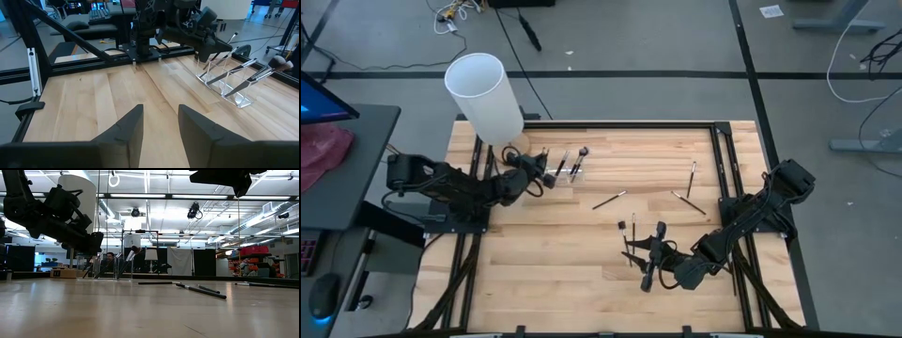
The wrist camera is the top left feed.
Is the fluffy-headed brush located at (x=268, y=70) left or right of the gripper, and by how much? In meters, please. right 0.266
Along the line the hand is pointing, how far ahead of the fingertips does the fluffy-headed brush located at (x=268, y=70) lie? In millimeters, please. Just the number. 242
